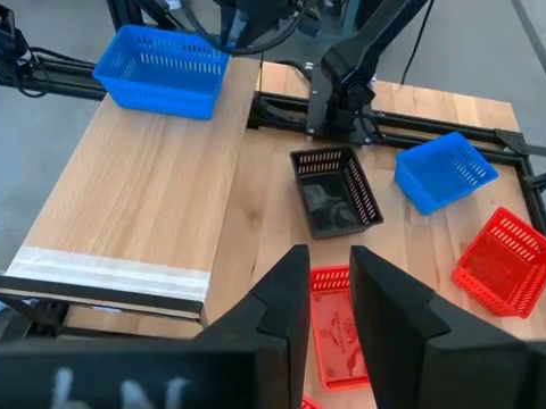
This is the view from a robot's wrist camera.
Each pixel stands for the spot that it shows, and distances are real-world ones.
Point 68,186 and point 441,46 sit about 2.417 m from each other.
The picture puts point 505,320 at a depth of 0.529 m.
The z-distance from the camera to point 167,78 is 0.529 m.
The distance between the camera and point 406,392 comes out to 0.065 m.
